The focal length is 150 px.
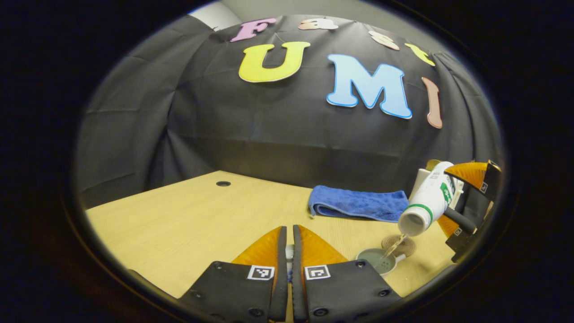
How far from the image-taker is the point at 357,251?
0.735ft

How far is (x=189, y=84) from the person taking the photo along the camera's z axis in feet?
1.914

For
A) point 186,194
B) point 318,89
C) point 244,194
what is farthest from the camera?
point 318,89

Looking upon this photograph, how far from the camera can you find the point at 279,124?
62.6 centimetres

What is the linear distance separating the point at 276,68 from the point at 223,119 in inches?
15.96

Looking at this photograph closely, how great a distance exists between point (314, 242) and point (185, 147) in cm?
86.8

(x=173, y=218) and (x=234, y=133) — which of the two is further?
(x=234, y=133)

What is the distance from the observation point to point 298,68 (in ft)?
1.855

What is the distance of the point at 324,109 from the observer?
1.912 ft

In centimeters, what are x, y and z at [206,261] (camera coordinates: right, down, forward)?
(-14.0, 18.2, 15.6)

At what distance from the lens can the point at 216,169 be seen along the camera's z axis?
2.490 ft

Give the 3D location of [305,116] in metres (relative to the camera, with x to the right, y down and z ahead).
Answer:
(0.066, -0.239, 0.602)

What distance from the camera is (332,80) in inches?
21.74

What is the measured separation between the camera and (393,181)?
56.5 centimetres

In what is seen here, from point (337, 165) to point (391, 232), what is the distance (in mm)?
395

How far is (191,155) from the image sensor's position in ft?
2.294

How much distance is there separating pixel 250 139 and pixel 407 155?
2.527ft

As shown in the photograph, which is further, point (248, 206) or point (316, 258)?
point (248, 206)

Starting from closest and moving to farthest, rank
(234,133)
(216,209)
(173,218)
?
1. (173,218)
2. (216,209)
3. (234,133)

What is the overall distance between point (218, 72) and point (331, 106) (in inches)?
26.46

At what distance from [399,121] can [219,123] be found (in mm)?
900

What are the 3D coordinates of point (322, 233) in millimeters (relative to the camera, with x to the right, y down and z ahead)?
(77, 186, 305)

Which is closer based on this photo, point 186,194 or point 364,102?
point 186,194
